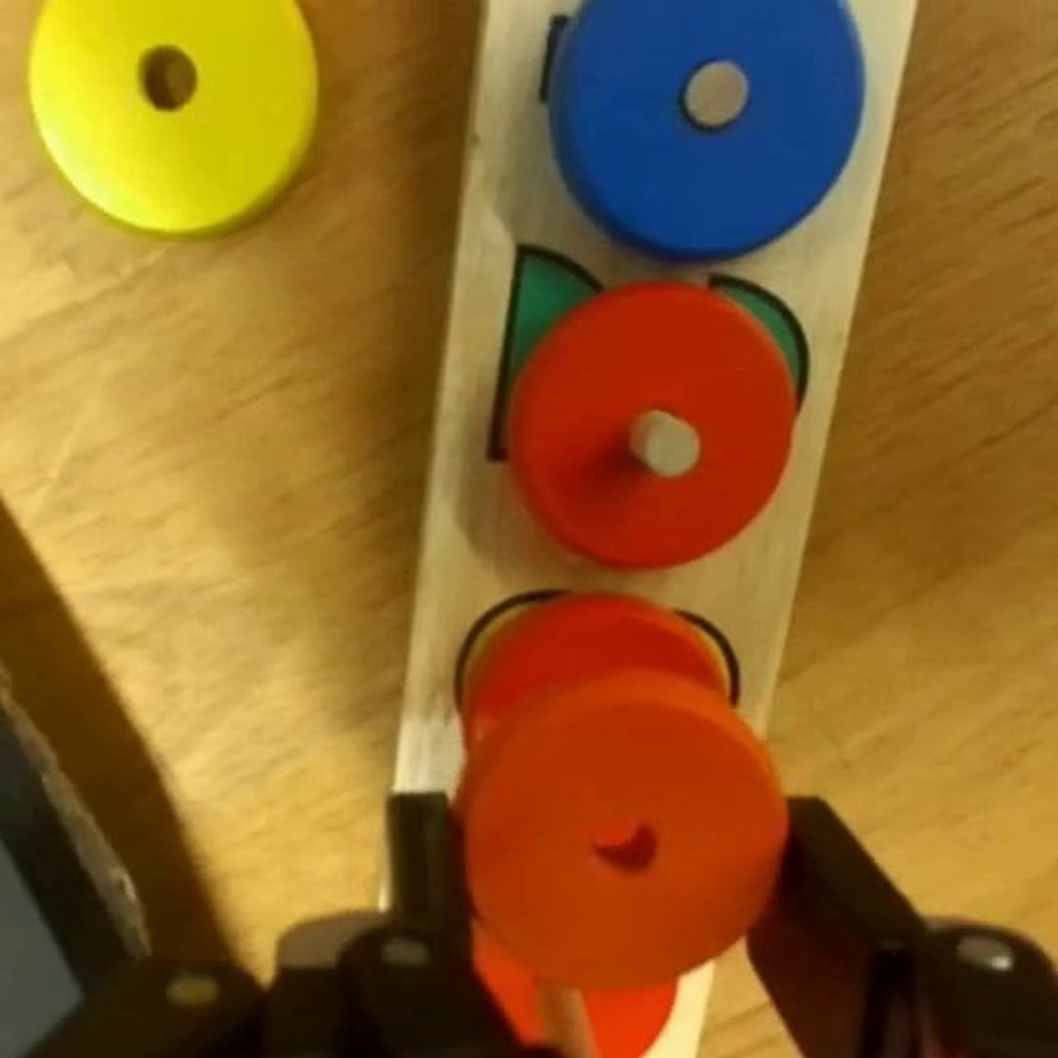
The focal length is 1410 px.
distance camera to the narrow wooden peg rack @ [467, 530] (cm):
19.7
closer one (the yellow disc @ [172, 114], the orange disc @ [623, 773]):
orange disc
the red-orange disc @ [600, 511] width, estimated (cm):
3.6
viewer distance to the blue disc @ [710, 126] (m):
0.167
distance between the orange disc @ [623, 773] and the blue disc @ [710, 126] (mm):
78
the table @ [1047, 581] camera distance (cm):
21.6
